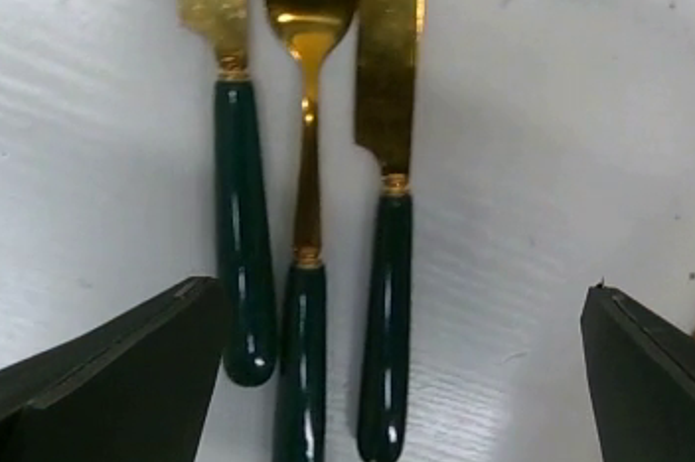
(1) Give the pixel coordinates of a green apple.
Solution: I can't tell, because I don't see any green apple.
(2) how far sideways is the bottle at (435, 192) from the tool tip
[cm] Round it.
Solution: I'd need a view that shows the bottle, and this one doesn't.
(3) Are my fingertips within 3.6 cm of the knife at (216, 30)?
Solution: No
